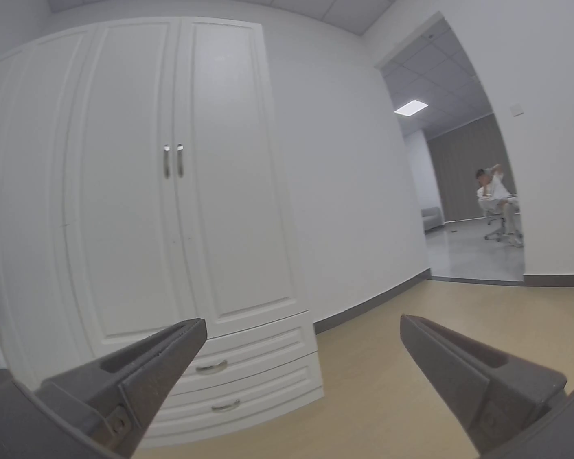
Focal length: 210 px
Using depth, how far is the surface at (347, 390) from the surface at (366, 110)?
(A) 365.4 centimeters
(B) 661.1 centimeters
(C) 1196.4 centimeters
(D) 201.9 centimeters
(D)
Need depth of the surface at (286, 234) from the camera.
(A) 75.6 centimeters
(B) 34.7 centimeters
(A)
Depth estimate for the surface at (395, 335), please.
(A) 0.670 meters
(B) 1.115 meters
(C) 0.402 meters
(B)
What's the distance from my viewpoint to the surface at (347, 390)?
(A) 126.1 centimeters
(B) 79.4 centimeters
(B)
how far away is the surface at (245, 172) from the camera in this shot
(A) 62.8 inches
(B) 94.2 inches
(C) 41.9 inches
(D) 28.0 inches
(D)
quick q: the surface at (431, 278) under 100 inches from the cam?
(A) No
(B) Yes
(B)
